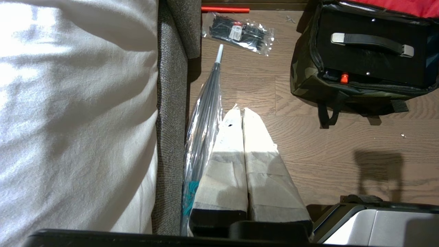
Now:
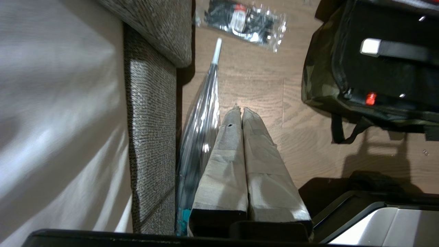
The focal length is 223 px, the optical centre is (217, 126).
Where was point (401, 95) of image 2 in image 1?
[367, 73]
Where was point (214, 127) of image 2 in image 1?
[217, 114]
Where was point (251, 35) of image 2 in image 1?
[247, 43]
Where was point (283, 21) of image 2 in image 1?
[272, 33]
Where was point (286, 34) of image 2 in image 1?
[275, 42]
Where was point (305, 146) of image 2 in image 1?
[297, 131]
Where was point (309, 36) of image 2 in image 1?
[294, 44]
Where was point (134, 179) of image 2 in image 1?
[158, 104]
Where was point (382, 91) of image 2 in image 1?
[351, 70]
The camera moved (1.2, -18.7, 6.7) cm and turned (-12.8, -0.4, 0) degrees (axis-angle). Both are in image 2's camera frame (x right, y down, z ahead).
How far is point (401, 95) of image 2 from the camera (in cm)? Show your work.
Same point in image 1: (367, 73)
Lens distortion: small
Corrected for the turn = (367, 73) rotated by (12.8, 0.4, 0) degrees = (382, 16)
Shift in y = 16 − 95 = -79 px
Pixels from centre = 16 − 126 = -110 px
Depth = (focal length × move down − pixels from centre × move ahead) ÷ shift = (223 × (-18.7) − (-110) × 6.7) ÷ (-79) = (-4170.1 − (-737)) ÷ (-79) = -3433.1 ÷ (-79) = 43.5 cm
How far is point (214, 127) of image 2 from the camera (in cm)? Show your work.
Same point in image 1: (217, 114)
Lens distortion: small
Corrected for the turn = (217, 114) rotated by (12.8, 0.4, 0) degrees = (219, 63)
Shift in y = 63 − 127 = -64 px
Pixels from centre = 63 − 126 = -63 px
Depth = (focal length × move down − pixels from centre × move ahead) ÷ shift = (223 × (-18.7) − (-63) × 6.7) ÷ (-64) = (-4170.1 − (-422.1)) ÷ (-64) = -3748 ÷ (-64) = 58.6 cm
